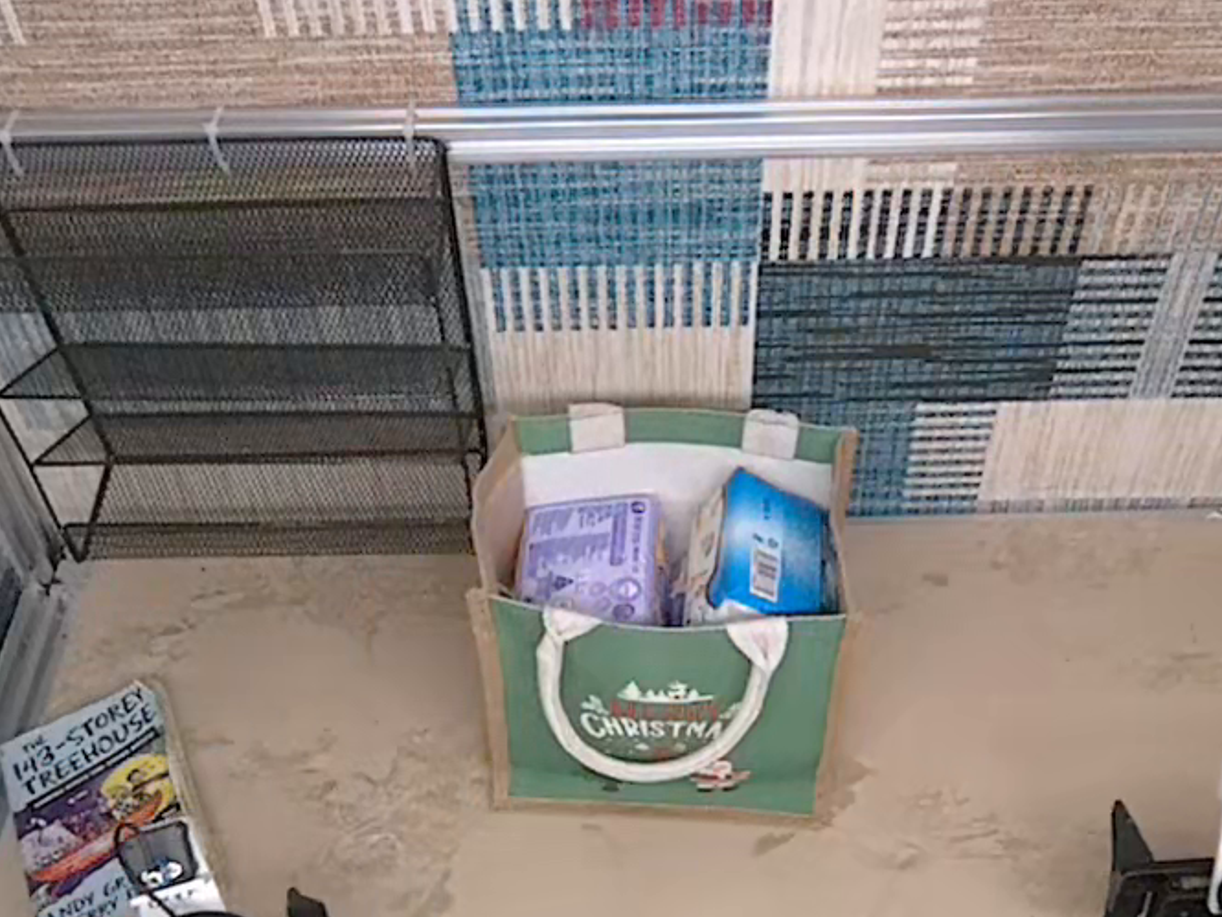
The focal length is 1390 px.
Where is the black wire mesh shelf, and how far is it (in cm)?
(201, 342), 111.8 cm
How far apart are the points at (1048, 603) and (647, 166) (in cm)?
50.5
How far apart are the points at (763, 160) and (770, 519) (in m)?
0.271
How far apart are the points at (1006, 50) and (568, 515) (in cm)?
43.4
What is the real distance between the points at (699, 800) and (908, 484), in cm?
39.1
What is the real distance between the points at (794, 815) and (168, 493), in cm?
61.5
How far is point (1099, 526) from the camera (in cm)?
123.9
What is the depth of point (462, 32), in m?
0.921
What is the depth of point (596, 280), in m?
1.082
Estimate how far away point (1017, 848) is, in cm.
102.5
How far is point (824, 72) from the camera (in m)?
0.950
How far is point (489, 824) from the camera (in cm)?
103.4
